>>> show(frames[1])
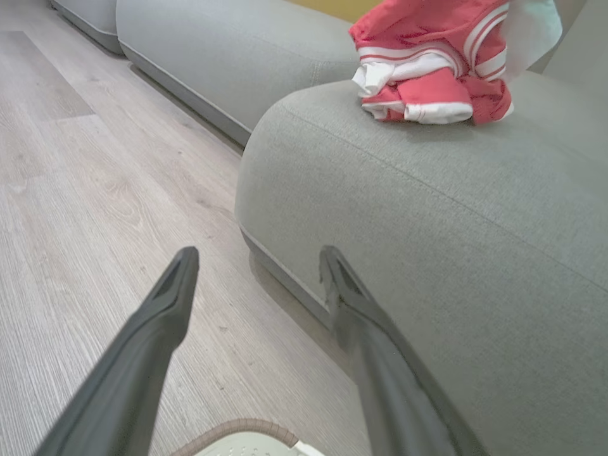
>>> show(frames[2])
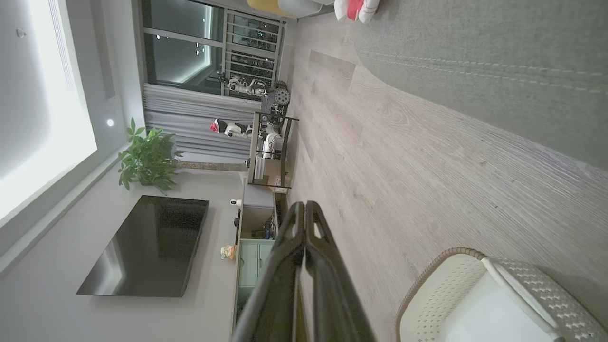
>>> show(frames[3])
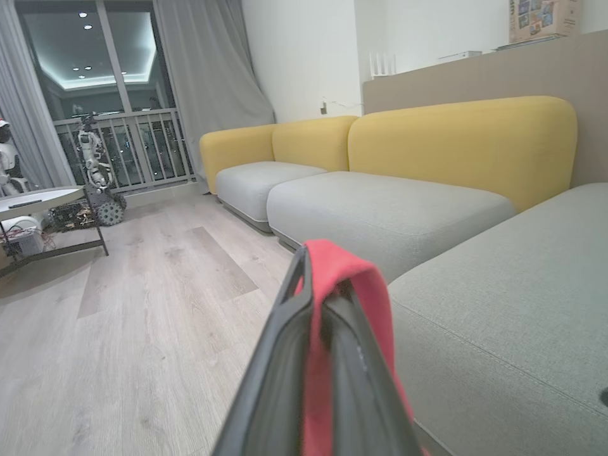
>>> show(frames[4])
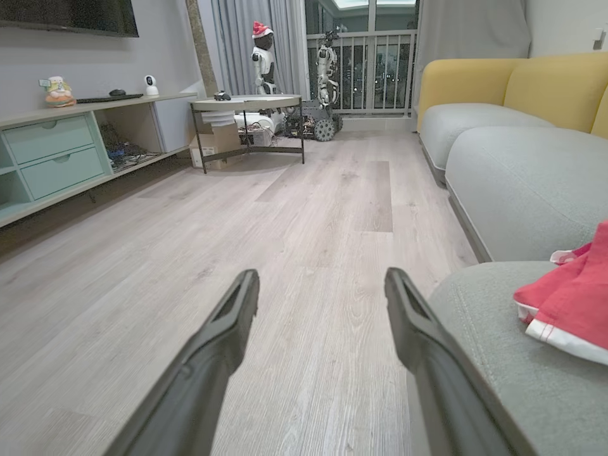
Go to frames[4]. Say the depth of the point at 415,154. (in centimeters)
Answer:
That's 255.4 cm.
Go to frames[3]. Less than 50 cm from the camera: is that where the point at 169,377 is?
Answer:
Nope.
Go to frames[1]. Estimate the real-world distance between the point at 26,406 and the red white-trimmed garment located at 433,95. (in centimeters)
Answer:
roughly 65.4 cm
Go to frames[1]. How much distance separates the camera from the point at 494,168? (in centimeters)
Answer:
Approximately 36.4 cm.
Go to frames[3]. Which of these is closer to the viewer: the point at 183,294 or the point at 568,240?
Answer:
The point at 568,240, I think.
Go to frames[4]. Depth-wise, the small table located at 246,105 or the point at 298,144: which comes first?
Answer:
Pretty sure it's the small table located at 246,105.
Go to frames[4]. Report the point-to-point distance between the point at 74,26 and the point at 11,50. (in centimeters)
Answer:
Close to 41.5 cm.
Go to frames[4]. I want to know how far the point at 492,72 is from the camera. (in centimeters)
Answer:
Maybe 240.6 cm.
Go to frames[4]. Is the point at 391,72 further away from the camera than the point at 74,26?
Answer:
Yep.
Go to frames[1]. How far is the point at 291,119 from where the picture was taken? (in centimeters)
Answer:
43.5 cm from the camera.
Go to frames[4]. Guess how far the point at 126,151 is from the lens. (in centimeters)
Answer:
The camera is 206.1 cm from the point at 126,151.
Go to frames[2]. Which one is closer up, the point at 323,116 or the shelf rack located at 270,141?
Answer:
The nearer one is the point at 323,116.
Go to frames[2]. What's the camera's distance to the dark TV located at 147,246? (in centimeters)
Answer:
It's 229.1 cm away.
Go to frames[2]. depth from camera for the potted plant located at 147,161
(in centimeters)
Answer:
I'd say 333.9 cm.
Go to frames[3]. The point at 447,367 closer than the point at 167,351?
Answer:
Yep.
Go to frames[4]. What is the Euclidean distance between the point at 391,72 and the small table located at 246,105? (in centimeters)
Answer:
They're about 232.3 cm apart.
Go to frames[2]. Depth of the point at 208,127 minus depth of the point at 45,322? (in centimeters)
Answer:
Roughly 222.0 cm farther from the camera.
